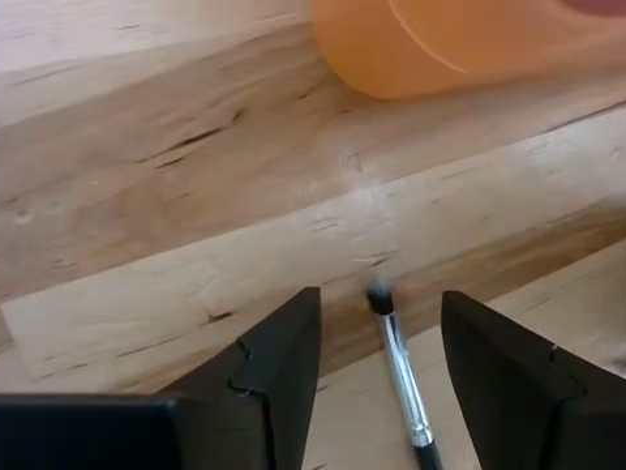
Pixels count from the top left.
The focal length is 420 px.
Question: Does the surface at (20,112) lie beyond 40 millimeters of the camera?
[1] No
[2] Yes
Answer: 2

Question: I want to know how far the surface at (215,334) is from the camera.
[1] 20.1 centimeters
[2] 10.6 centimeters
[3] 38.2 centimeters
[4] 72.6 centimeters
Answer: 2

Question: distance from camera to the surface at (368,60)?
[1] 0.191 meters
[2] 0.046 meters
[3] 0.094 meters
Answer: 3

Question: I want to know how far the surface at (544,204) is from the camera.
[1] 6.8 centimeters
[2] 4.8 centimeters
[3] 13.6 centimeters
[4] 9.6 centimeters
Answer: 3

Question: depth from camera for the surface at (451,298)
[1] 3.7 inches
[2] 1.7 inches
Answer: 1

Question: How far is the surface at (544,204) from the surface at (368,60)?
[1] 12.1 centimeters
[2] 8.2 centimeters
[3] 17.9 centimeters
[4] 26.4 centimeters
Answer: 2

